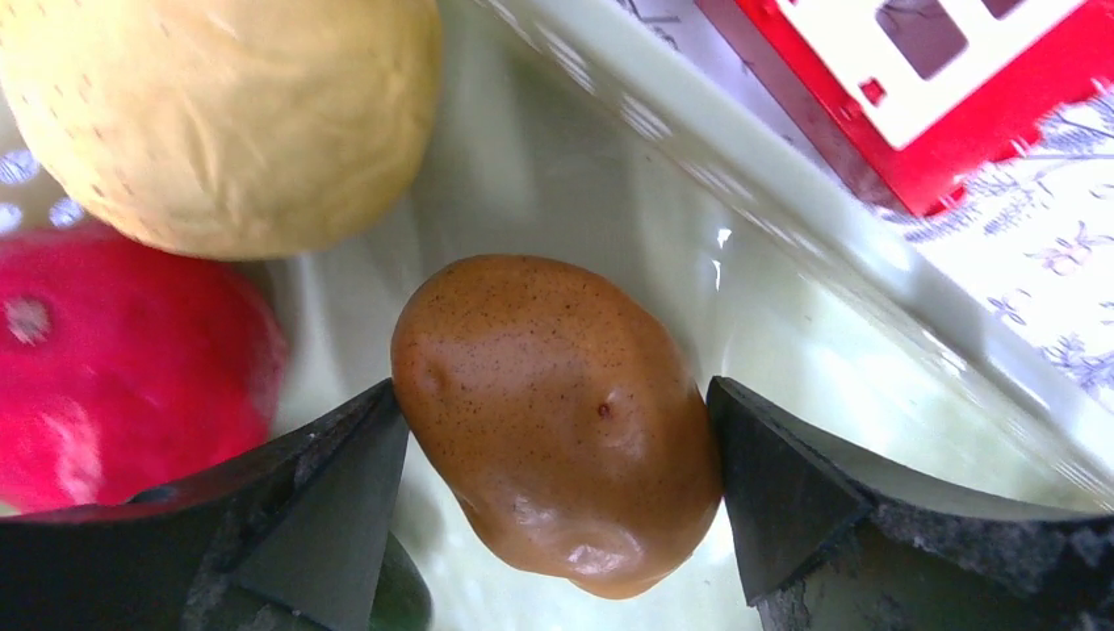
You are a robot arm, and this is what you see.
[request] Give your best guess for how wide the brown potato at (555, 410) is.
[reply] 5.5 centimetres
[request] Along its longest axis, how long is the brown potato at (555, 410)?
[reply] 7.8 centimetres
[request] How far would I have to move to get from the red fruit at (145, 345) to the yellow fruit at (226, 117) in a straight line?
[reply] 5.8 centimetres
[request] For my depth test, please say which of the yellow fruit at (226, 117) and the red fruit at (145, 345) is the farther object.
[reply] The red fruit
